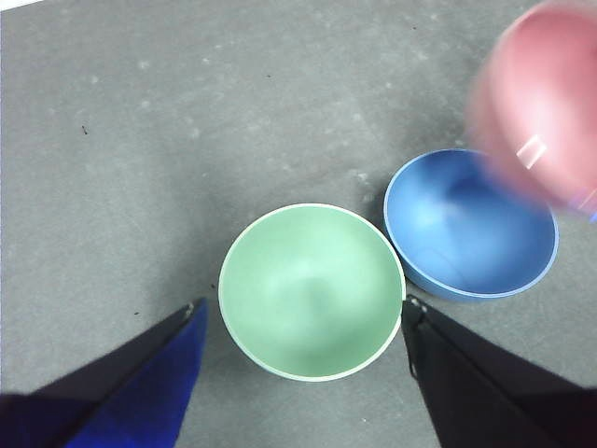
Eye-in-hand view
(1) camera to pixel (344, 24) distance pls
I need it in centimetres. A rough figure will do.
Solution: Estimated at 61 centimetres.
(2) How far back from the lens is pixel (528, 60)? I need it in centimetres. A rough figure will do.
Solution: 32 centimetres or so.
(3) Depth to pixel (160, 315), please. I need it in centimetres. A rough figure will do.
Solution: Maybe 40 centimetres.
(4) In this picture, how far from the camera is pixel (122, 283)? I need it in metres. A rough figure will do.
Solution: I'd estimate 0.41 metres.
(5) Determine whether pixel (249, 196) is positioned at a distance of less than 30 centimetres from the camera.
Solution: no
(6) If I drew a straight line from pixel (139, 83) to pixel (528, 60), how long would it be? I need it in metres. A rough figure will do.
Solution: Around 0.45 metres.
